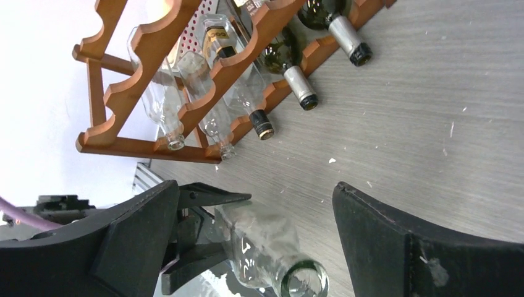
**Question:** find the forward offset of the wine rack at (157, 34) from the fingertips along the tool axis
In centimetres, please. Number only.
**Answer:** 20.0

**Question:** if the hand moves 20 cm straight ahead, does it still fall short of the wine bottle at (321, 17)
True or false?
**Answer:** true

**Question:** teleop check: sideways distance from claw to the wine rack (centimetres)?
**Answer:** 10.6 left

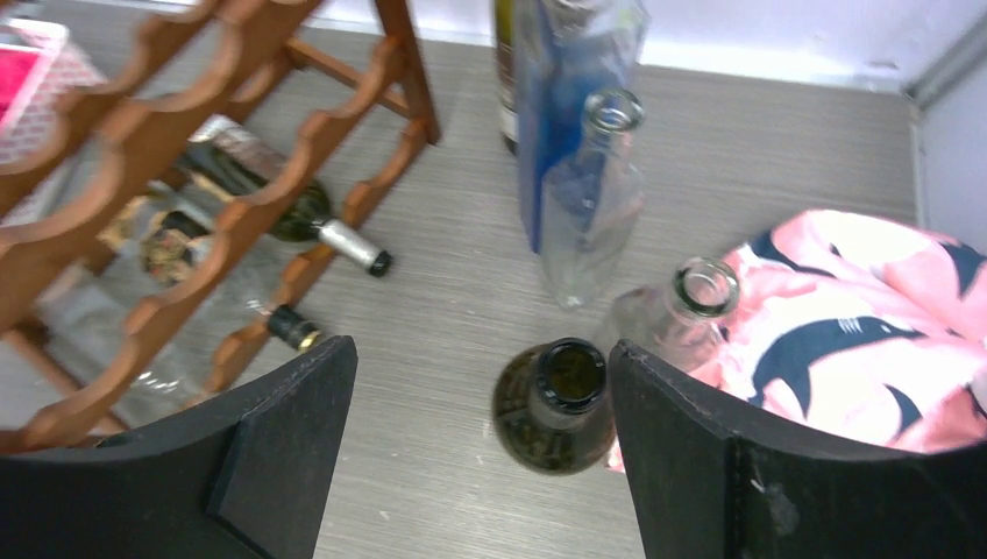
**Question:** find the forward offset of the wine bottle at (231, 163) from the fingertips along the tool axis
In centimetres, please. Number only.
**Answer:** 31.5

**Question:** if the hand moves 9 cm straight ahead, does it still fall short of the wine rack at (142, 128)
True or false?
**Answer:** true

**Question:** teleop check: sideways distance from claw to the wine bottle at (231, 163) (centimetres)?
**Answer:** 24.1 left

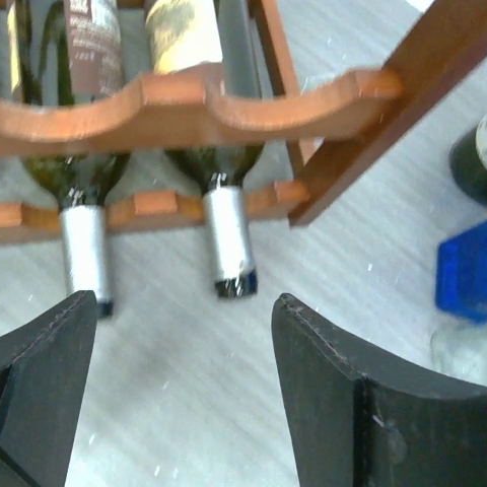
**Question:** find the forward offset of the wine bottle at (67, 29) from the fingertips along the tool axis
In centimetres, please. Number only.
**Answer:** 19.0

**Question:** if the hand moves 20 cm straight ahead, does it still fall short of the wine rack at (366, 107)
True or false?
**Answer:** false

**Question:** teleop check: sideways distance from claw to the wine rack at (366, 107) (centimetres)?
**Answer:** 8.5 right

